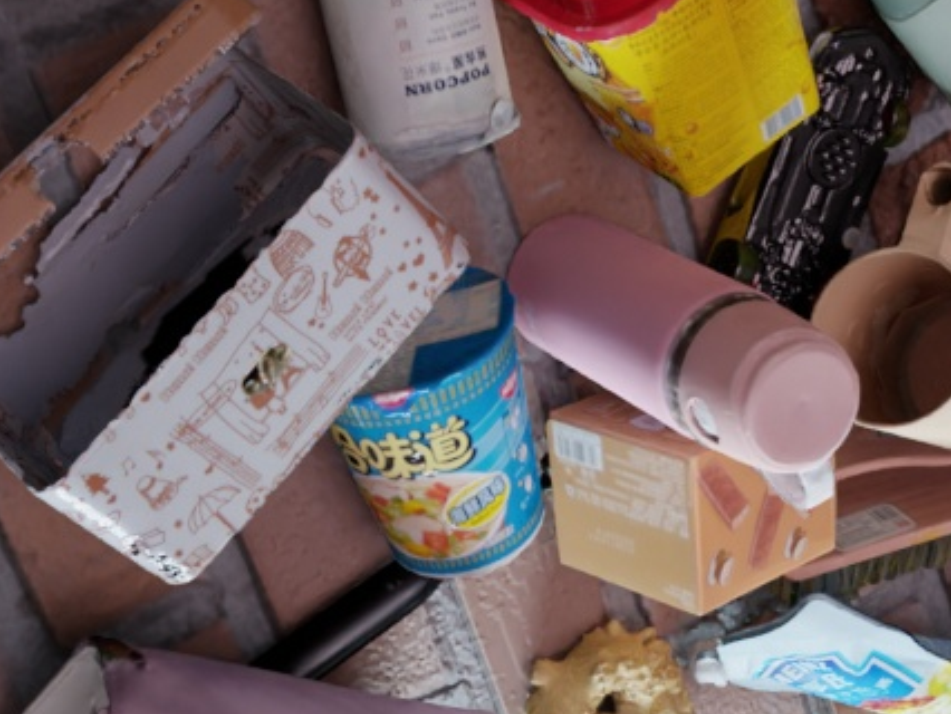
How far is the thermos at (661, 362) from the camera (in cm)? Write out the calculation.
Edges: (521, 242), (845, 440)
True span across the line of sight ~ 15.9 cm
Apparent span = sqrt((845 - 521)**2 + (440 - 242)**2) = 380 px
Focal length ~ 2050 px
Depth = focal length * true span / apparent span = 2050 * 15.9 / 380 = 85.8 cm
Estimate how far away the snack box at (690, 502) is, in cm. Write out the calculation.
Edges: (546, 422), (832, 550)
True span across the line of sight ~ 14.3 cm
Apparent span = sqrt((832 - 546)**2 + (550 - 422)**2) = 313 px
Depth = focal length * true span / apparent span = 2050 * 14.3 / 313 = 93.7 cm
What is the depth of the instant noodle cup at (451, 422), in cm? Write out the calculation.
Edges: (465, 267), (465, 575)
True span across the line of sight ~ 13.2 cm
Apparent span = 575 - 267 = 308 px
Depth = focal length * true span / apparent span = 2050 * 13.2 / 308 = 87.9 cm
